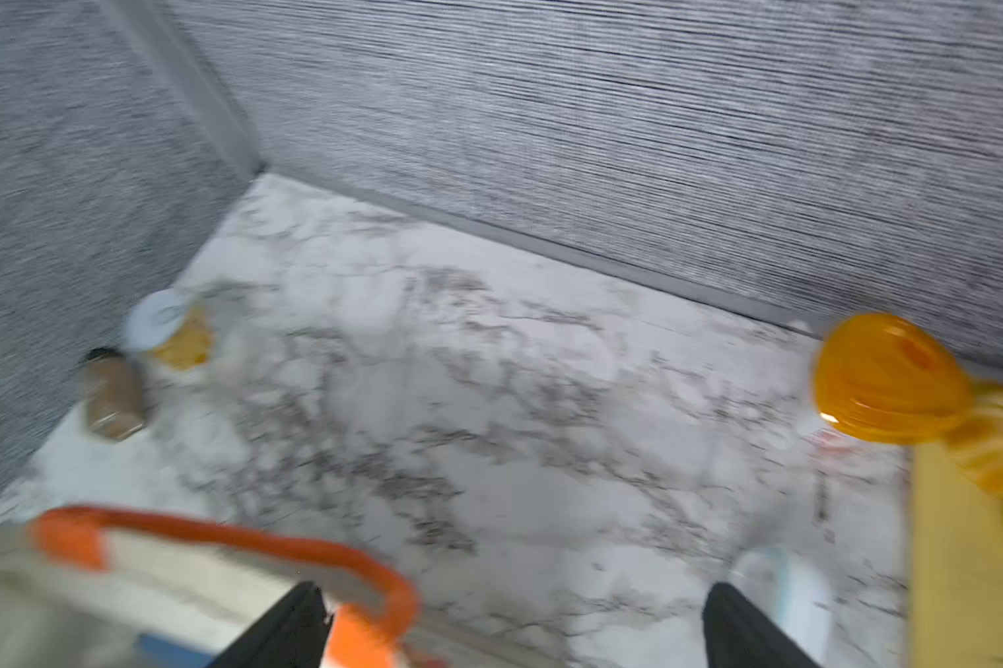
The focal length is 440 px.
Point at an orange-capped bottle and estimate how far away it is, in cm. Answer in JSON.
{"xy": [888, 381], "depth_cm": 32.1}
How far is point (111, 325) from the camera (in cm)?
60.3
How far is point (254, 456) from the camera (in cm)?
49.5
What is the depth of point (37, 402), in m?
0.56
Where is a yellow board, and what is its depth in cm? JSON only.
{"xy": [984, 628], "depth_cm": 34.1}
